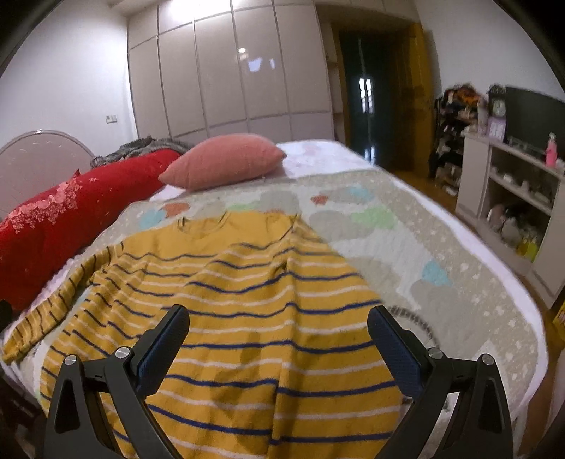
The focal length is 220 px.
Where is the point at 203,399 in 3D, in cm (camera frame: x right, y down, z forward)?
(-6.3, 13.2, 14.0)

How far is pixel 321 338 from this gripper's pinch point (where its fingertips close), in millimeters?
87

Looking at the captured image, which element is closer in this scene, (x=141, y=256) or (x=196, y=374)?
(x=196, y=374)

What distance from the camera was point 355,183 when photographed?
21.54 inches

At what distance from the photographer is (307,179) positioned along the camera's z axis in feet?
2.039

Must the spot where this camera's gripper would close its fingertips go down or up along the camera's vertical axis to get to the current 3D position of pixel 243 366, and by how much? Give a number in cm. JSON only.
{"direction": "down", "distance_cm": 7.3}

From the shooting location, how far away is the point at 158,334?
77 mm

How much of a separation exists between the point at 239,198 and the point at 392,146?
305.9 cm

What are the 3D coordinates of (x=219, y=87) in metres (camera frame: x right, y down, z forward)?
(-0.596, -1.575, 1.707)

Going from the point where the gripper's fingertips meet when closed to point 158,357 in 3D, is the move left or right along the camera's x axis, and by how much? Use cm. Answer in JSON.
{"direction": "left", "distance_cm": 4.9}

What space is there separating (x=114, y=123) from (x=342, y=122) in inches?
104.55

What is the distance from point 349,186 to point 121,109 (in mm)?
2478

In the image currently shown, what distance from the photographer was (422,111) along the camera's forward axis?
176.9 cm

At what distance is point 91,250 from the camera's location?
0.434m

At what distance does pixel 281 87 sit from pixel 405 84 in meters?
1.678

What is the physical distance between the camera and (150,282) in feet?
0.979

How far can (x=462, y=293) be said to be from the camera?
0.200m

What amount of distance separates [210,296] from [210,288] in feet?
0.037

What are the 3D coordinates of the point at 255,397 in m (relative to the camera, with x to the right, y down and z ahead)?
(-0.019, 0.121, 0.139)

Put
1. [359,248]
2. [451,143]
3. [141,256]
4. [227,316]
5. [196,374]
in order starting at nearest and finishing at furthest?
[196,374] < [227,316] < [359,248] < [141,256] < [451,143]

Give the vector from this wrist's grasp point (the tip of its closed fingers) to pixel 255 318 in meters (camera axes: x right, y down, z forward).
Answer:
(-0.025, 0.042, 0.087)

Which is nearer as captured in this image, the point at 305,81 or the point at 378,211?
the point at 378,211

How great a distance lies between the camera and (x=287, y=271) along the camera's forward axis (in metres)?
0.245

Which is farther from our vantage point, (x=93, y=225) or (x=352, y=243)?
(x=93, y=225)

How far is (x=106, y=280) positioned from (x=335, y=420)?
0.380 metres

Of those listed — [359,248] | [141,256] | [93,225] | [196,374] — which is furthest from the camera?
[93,225]

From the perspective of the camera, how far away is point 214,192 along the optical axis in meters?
0.613
